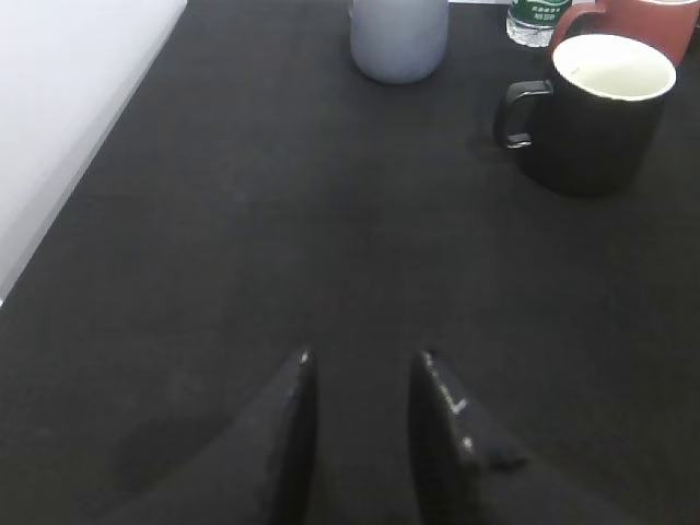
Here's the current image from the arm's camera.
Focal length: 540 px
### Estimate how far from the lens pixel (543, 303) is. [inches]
13.6

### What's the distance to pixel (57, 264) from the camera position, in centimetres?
37.0

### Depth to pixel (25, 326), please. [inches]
13.3

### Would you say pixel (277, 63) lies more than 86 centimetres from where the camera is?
No

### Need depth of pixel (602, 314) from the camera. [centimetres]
34.1

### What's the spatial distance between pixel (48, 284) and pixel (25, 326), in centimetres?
3.2

